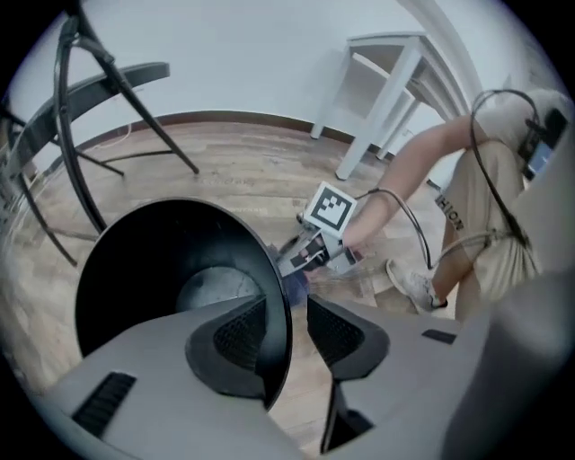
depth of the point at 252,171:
0.541 meters
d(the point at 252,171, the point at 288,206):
0.233 meters
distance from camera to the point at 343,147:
0.945 meters
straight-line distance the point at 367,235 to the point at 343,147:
1.032 meters
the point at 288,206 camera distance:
0.482 meters
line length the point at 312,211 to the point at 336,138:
1.156 meters
